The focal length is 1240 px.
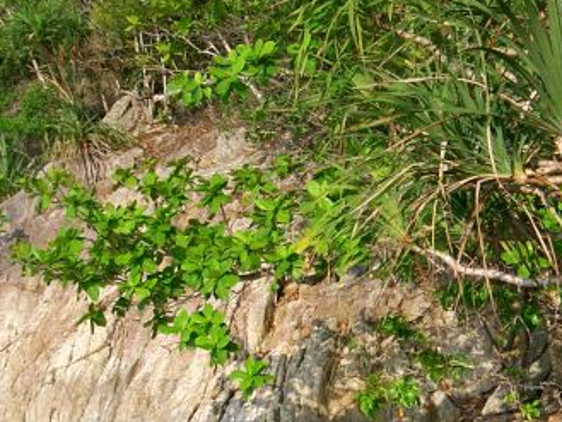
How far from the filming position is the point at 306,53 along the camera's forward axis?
7.87 metres

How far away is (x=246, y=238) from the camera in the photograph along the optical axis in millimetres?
8196

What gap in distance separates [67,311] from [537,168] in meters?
9.05

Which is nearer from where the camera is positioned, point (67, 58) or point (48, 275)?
point (48, 275)

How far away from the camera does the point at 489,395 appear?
33.2 feet

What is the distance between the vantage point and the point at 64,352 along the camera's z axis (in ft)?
44.1

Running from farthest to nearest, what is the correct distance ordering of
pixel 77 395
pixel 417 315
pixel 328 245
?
1. pixel 77 395
2. pixel 417 315
3. pixel 328 245

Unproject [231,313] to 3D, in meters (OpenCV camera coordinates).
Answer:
(-0.47, 0.98, 11.91)

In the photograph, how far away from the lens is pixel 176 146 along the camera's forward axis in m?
15.6

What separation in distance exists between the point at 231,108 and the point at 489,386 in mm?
5392

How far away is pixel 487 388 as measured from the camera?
33.2 ft

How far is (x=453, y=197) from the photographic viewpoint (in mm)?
6956

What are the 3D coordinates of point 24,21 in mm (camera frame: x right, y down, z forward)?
(-3581, -2655, 18408)

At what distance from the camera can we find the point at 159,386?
39.2ft

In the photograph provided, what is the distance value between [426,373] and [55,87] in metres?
9.81

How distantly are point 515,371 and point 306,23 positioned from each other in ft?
11.5

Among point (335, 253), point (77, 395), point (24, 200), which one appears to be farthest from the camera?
point (24, 200)

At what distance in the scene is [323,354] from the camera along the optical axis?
10.9 m

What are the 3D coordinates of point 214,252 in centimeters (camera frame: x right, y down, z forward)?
(-44, 27, 834)

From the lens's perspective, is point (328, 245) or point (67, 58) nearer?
point (328, 245)

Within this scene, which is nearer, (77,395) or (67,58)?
(77,395)

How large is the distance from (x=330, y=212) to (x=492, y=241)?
58.2 inches

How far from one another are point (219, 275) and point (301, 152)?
1843 millimetres
